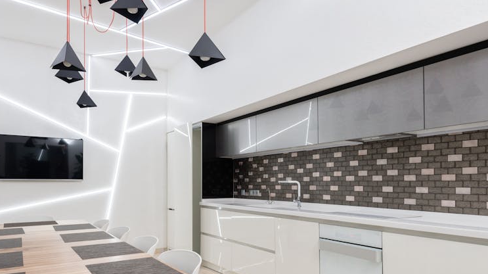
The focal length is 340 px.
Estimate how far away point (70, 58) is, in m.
2.533
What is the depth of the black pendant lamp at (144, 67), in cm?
283.0
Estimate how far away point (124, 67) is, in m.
2.881
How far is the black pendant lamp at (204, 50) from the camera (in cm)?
238.3
